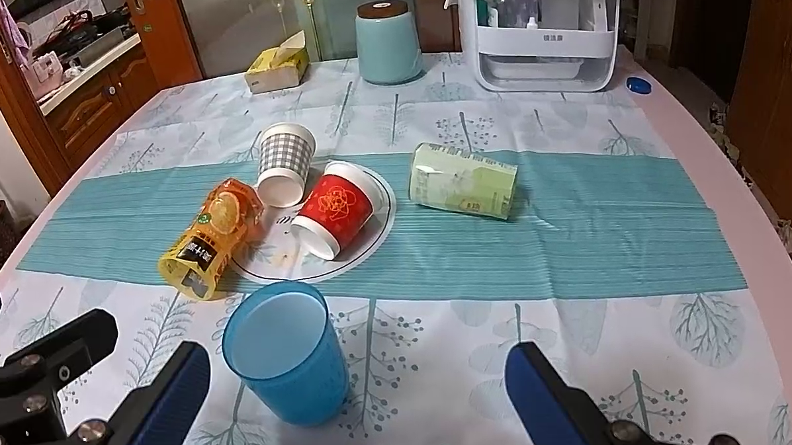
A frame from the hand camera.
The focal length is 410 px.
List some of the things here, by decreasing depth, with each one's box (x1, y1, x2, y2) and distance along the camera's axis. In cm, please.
yellow tissue box: [245, 31, 309, 94], 69.8 cm
teal canister: [355, 0, 423, 85], 62.6 cm
checkered paper cup: [256, 122, 316, 208], 45.2 cm
red paper cup: [292, 161, 385, 261], 37.6 cm
blue plastic cup: [222, 281, 348, 426], 22.8 cm

